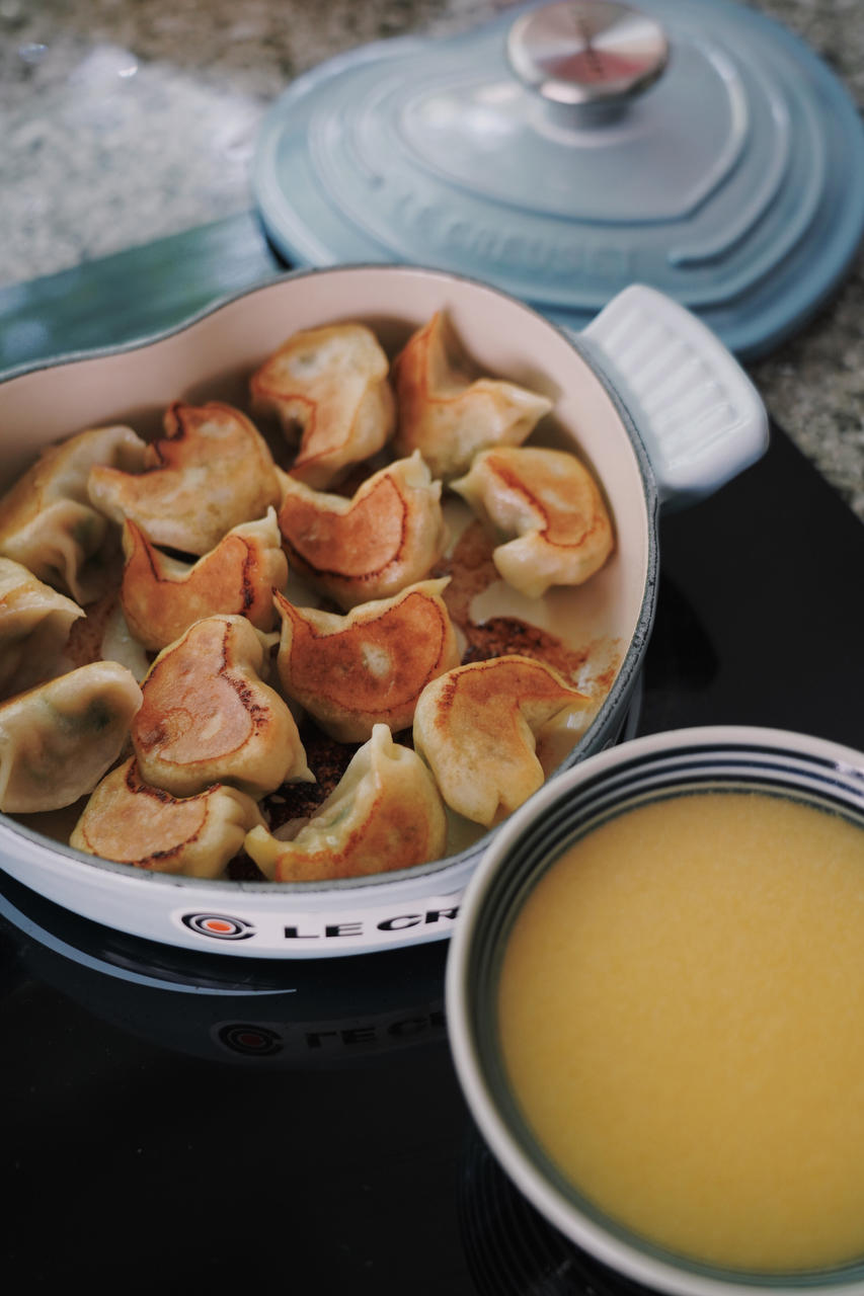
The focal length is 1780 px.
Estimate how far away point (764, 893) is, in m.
0.44
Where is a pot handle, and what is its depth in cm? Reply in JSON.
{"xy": [679, 393], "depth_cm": 58.4}
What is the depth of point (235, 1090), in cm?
51.1
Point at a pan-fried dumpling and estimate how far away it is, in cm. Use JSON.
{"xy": [362, 820], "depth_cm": 50.6}
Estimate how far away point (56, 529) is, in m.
0.58
